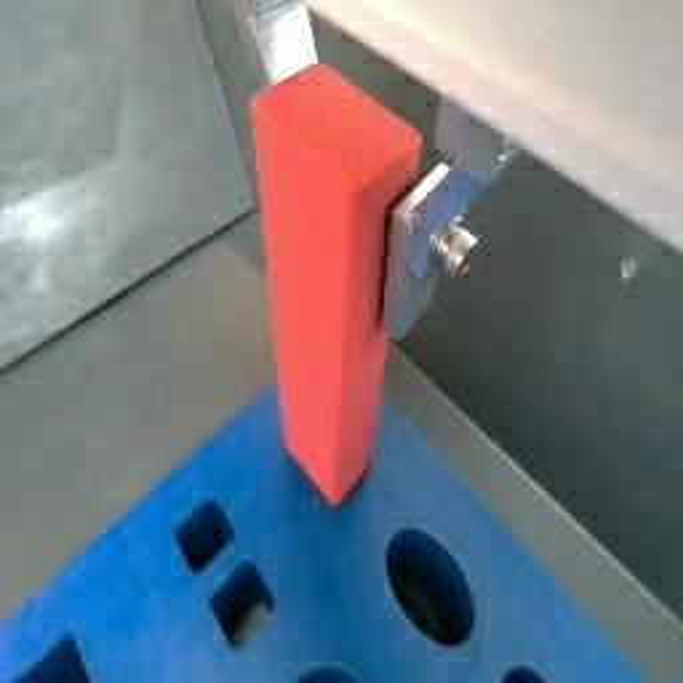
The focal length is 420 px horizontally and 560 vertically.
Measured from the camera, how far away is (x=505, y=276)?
0.841 feet

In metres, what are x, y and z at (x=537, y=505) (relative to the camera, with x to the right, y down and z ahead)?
(0.130, 0.079, 0.264)

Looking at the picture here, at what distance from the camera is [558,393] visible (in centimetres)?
25.0

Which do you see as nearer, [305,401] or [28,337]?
[305,401]

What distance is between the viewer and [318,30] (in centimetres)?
30.9

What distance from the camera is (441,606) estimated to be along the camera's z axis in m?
0.221

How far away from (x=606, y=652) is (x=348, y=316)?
164 mm

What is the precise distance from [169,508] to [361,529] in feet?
0.318

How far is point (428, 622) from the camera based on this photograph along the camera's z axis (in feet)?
0.746

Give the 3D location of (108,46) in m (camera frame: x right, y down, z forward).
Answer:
(-0.198, -0.194, 0.362)

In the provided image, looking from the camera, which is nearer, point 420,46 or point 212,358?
point 420,46

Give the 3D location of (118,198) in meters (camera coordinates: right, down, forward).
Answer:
(-0.187, -0.093, 0.359)

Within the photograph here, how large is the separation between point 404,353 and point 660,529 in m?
0.174

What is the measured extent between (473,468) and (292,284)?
19.1cm

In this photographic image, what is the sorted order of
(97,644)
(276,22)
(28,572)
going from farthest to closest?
1. (28,572)
2. (97,644)
3. (276,22)

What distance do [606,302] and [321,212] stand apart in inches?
7.36

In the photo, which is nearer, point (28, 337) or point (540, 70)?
point (540, 70)

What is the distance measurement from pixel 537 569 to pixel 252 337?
9.03 inches

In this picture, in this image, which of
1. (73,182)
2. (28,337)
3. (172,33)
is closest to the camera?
(28,337)

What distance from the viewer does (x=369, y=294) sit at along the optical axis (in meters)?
0.128

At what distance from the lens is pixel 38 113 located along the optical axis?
0.334m

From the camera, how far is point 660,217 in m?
0.061

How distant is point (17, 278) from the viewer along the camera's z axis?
1.047 ft
